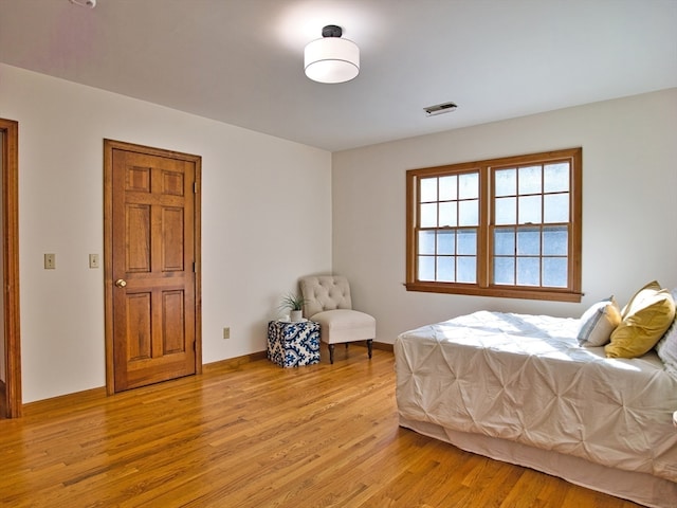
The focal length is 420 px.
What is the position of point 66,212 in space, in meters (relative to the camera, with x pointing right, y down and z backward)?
(-2.15, -0.33, -3.33)

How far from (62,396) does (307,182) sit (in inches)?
133

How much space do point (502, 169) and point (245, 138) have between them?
274cm

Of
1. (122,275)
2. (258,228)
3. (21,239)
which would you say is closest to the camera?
(21,239)

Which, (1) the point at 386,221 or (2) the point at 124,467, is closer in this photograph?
(2) the point at 124,467

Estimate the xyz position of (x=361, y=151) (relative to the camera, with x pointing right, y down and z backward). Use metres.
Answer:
(0.29, -1.30, -5.39)

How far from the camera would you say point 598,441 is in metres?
2.16

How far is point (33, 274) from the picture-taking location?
3.16 meters

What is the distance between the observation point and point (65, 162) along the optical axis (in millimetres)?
3318

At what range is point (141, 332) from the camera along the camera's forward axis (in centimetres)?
378

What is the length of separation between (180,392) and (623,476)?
3.22m

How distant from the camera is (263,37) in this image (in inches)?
102

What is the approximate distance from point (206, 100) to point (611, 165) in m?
3.58

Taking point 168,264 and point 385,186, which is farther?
point 385,186

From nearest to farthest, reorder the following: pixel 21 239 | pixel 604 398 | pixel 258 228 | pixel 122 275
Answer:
pixel 604 398, pixel 21 239, pixel 122 275, pixel 258 228

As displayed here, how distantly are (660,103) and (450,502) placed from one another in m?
3.50

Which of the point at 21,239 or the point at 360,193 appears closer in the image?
the point at 21,239

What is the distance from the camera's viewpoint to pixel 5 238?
305 cm

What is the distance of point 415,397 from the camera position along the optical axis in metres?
2.79

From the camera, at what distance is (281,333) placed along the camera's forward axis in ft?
14.6

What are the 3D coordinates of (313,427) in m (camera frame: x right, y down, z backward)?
(-0.17, 1.21, -2.96)

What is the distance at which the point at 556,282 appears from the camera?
13.2ft

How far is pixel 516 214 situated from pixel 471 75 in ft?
5.46
